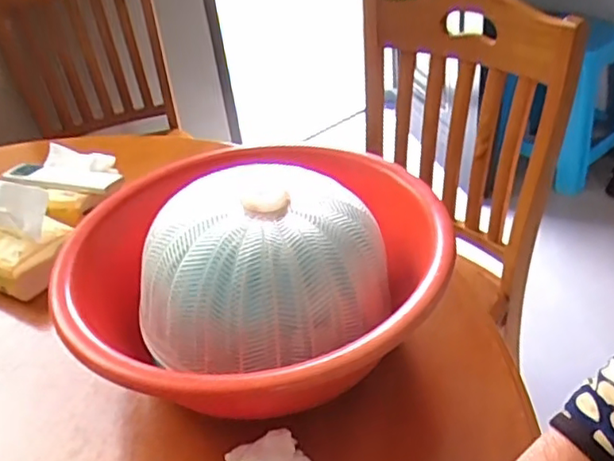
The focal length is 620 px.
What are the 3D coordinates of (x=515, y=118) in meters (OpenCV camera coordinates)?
(0.347, -0.186, 1.021)

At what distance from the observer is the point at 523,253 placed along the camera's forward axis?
1.098 meters

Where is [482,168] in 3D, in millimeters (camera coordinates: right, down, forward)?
(318, -113, 1115)

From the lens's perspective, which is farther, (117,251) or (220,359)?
(117,251)

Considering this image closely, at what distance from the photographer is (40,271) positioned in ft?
2.366

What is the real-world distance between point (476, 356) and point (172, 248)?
0.999 feet

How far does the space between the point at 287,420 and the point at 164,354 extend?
123mm

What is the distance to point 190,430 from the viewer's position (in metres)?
0.548

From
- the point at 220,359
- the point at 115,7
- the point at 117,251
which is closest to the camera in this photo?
the point at 220,359

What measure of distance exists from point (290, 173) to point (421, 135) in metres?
0.674

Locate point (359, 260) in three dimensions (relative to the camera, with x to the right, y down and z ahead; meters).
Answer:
(0.047, 0.027, 0.557)

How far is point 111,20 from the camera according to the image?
1296mm

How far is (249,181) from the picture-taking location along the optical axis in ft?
2.077

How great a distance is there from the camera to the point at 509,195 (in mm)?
1089

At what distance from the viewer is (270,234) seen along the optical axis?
540mm

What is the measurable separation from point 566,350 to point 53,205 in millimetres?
1746

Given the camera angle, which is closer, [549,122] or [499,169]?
[549,122]

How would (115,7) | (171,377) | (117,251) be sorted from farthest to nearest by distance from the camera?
(115,7) → (117,251) → (171,377)

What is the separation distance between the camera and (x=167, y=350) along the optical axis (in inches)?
21.58

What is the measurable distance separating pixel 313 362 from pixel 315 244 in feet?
0.392

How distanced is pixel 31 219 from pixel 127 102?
1.041 metres

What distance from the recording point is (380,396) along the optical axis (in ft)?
1.840

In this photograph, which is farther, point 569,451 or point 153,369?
point 153,369
